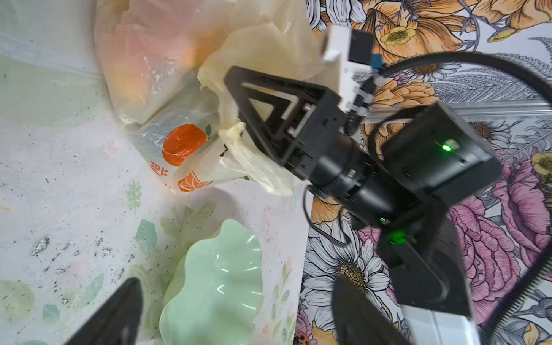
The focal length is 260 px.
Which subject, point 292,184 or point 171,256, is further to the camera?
point 171,256

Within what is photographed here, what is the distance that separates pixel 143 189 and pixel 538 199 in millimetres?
907

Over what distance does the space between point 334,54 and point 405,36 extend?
454mm

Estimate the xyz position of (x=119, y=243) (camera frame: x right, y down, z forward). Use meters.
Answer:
(-0.198, 0.083, 0.305)

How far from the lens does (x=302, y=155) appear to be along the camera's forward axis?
209 millimetres

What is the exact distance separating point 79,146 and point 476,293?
91.1 centimetres

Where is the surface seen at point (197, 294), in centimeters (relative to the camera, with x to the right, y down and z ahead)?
(-13.4, 18.9, 42.9)

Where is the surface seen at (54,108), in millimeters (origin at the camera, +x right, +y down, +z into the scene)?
(-226, -60, 227)

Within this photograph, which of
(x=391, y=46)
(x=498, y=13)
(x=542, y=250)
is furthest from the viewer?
(x=542, y=250)

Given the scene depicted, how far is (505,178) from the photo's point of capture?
77.1cm

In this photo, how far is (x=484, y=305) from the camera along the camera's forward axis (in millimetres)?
738

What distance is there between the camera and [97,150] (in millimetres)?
268

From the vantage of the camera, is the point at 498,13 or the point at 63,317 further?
the point at 498,13

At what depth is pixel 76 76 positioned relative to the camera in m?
0.240

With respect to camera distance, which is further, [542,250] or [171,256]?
[542,250]

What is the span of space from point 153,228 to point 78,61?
0.218 m

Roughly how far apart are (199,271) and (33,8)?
0.382 metres

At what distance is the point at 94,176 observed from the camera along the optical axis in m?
0.270

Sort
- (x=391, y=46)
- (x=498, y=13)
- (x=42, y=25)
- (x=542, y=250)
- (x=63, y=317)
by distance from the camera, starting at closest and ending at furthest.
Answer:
(x=42, y=25), (x=63, y=317), (x=498, y=13), (x=391, y=46), (x=542, y=250)

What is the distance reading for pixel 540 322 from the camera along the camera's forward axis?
69.5 centimetres

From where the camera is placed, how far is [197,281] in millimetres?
426

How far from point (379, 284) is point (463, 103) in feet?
1.801

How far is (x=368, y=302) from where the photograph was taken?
85mm
